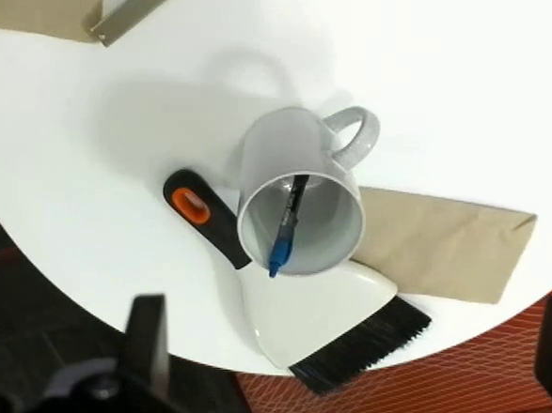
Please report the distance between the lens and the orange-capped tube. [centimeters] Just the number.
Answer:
Orange-capped tube not found.
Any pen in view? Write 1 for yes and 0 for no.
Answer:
1
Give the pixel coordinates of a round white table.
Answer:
506,44
